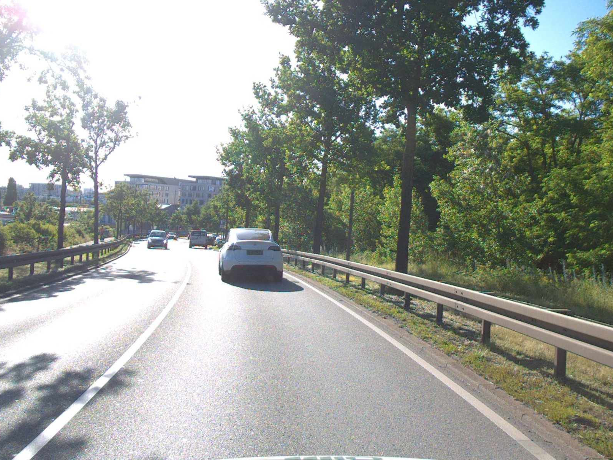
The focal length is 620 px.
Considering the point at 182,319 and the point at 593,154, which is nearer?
the point at 182,319

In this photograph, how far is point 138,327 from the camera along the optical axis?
965 cm

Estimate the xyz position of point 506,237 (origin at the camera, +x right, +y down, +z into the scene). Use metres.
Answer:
(8.62, 0.30, 26.76)

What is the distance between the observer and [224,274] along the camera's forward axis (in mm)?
21473

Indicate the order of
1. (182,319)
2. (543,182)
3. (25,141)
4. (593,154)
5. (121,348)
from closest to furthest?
(121,348) → (182,319) → (593,154) → (25,141) → (543,182)

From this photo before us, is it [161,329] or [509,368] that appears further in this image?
[161,329]

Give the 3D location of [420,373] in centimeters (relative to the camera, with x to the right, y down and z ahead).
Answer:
(124, 149, 675)

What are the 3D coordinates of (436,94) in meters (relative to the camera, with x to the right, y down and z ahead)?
(2.94, -2.93, 14.04)

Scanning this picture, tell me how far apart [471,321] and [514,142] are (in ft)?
82.3

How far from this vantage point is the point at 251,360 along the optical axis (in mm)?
7425

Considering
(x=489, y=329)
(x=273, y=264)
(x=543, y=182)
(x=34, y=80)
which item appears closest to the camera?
(x=489, y=329)

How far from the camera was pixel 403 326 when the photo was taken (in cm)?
976

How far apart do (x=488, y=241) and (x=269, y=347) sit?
20943 mm

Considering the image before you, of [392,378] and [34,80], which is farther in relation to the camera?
[34,80]

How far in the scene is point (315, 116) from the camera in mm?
26165

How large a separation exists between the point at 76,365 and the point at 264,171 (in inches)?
1325

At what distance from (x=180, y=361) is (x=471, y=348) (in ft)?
11.9

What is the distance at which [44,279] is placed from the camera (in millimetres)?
17259

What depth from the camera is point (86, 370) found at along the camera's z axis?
684 centimetres

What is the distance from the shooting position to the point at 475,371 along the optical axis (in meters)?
6.61

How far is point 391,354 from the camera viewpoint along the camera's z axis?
26.0 ft

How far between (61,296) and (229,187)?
121ft

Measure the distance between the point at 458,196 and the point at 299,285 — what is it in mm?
12899
